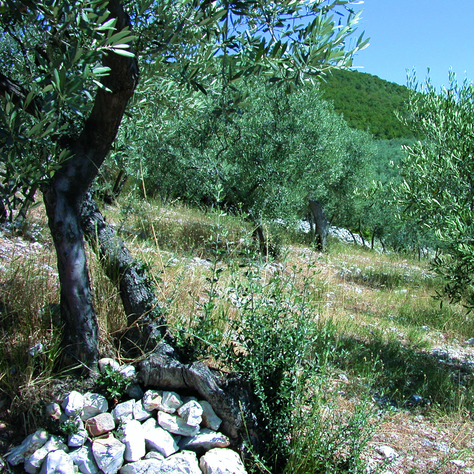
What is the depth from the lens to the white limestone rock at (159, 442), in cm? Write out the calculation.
Edges: (151, 428), (167, 456)
True span across the view ≈ 21.8 cm
Span in the image = sqrt((167 - 151)^2 + (456 - 428)^2) = 32 px
Focal length ≈ 400 px
Depth = focal length * true span / span in the image = 400 * 21.8 / 32 = 272.5 cm
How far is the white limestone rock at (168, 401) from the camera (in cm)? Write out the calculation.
Edges: (162, 397), (182, 404)
True span across the view ≈ 15.1 cm
Span in the image = sqrt((182 - 162)^2 + (404 - 397)^2) = 21 px
Depth = focal length * true span / span in the image = 400 * 15.1 / 21 = 287.6 cm
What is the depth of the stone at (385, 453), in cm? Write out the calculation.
Edges: (379, 445), (395, 458)
True span across the view ≈ 15.6 cm
Span in the image = sqrt((395 - 379)^2 + (458 - 445)^2) = 21 px
Depth = focal length * true span / span in the image = 400 * 15.6 / 21 = 297.1 cm
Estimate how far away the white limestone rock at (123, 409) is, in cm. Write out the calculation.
Edges: (111, 413), (133, 405)
True span across the view ≈ 16.4 cm
Span in the image = sqrt((133 - 111)^2 + (413 - 405)^2) = 23 px
Depth = focal length * true span / span in the image = 400 * 16.4 / 23 = 285.2 cm
